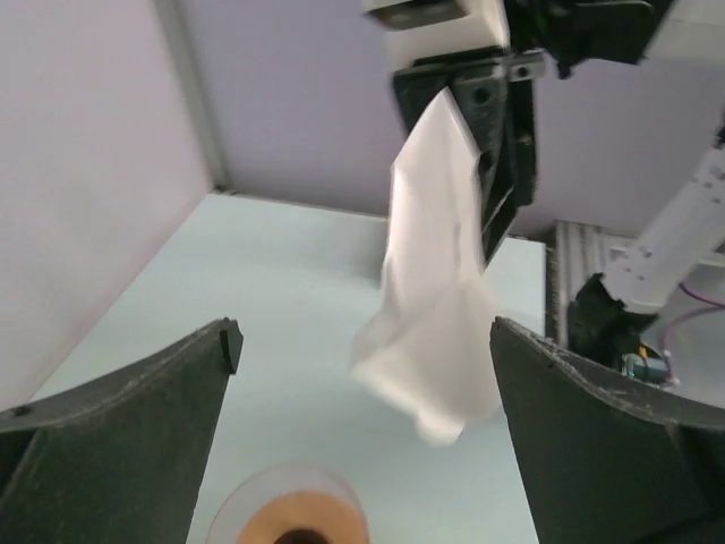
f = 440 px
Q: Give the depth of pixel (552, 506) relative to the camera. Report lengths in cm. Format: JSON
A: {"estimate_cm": 10.2}
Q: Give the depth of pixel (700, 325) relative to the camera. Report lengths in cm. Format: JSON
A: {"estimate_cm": 68.5}
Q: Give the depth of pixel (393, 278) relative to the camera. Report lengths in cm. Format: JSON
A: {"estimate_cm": 17.3}
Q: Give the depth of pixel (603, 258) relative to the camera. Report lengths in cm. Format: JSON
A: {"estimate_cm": 79.1}
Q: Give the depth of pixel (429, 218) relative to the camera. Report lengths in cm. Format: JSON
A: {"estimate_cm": 18.0}
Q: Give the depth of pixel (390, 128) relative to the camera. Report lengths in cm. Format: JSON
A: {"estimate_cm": 81.9}
